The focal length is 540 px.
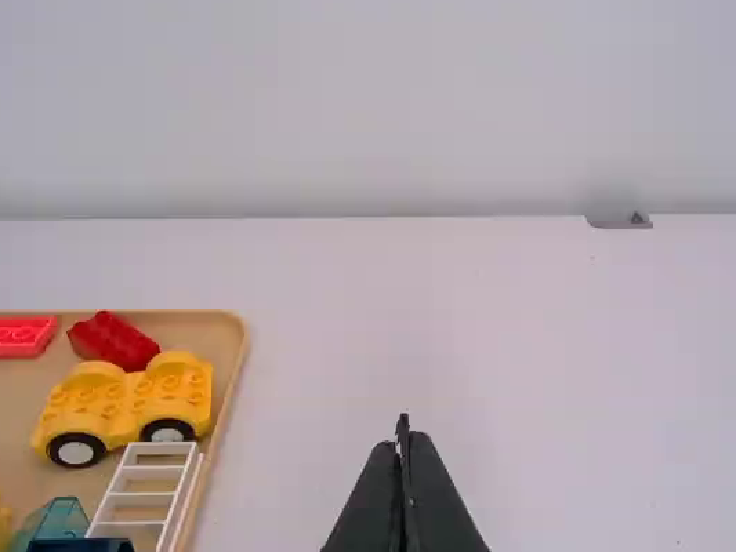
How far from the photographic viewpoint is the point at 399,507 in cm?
7.1

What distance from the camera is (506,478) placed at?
0.303 meters

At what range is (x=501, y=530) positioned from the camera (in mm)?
277

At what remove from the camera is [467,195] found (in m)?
0.583

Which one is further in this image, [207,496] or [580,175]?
[580,175]

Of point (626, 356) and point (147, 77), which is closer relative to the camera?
point (626, 356)

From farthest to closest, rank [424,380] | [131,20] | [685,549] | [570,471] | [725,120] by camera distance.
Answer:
[725,120] > [131,20] > [424,380] > [570,471] > [685,549]

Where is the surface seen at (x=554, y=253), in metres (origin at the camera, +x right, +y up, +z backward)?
(0.177, 0.022, -0.501)

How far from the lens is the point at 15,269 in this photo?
49.7cm

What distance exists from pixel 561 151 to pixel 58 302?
0.490 m

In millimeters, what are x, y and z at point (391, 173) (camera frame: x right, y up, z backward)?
(25, 109, -570)

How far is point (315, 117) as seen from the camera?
53.9cm

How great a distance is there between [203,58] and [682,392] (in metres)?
0.489

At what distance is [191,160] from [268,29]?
157 mm

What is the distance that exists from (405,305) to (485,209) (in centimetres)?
20.6

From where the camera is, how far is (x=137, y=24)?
0.494m

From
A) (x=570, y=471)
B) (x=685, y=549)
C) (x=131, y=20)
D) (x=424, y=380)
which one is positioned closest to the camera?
(x=685, y=549)

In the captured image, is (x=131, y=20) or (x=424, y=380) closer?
(x=424, y=380)

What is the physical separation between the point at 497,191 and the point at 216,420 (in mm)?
380

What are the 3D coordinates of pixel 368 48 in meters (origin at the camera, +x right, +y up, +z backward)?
(0.000, 0.213, -0.503)

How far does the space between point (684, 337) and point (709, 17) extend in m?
0.311

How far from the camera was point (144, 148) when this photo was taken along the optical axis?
558 millimetres

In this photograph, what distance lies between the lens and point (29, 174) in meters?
0.576
